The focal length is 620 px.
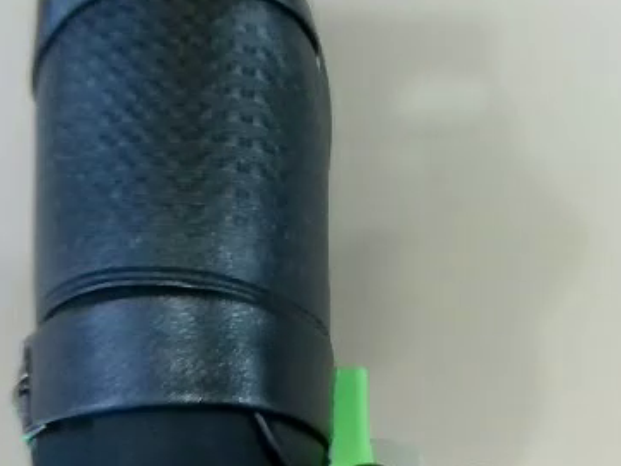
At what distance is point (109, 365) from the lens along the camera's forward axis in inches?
4.32

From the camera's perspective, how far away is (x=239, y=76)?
0.426ft

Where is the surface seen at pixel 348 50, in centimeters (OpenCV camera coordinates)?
(1.2, -6.0, 20.1)

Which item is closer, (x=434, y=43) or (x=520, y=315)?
(x=434, y=43)

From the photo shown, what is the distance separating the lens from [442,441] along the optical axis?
238 millimetres

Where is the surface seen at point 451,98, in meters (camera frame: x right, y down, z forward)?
(0.048, -0.046, 0.206)

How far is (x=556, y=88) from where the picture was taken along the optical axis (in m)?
0.205

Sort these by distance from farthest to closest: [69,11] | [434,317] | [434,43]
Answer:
1. [434,317]
2. [434,43]
3. [69,11]

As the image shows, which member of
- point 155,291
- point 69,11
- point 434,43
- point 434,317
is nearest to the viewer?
point 155,291

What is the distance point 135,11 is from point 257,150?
42 mm

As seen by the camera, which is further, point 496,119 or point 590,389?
point 590,389

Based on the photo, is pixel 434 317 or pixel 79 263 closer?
pixel 79 263

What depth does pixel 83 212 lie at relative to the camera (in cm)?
12.2

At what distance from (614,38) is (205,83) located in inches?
6.17

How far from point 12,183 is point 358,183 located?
124mm

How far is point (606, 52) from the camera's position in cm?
20.2

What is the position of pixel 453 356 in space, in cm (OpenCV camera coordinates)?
(5.4, 4.7, 22.9)

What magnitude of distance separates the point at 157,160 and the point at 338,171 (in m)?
0.098

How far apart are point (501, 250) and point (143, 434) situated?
0.506 feet

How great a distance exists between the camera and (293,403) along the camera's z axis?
4.49 inches

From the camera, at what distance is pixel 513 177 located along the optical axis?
0.213 metres

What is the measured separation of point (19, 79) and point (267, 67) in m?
0.115

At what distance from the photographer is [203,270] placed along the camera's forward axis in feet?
0.385
